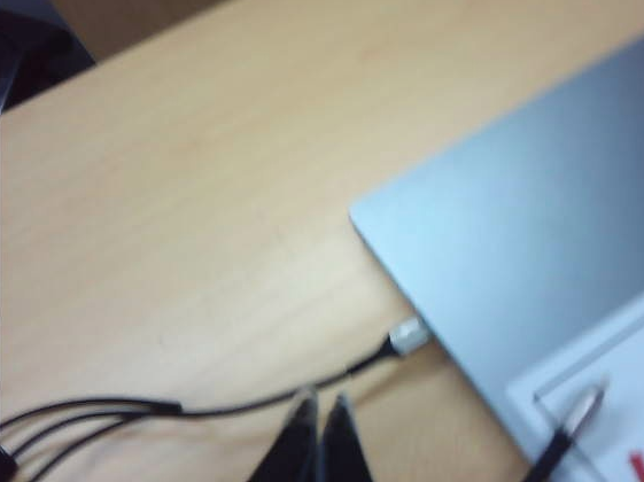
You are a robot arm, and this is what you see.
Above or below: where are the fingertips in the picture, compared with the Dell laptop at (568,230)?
In the picture, the fingertips are below the Dell laptop at (568,230).

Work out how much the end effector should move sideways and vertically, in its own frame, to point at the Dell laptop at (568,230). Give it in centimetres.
It's 10 cm right and 5 cm down in the gripper's frame.

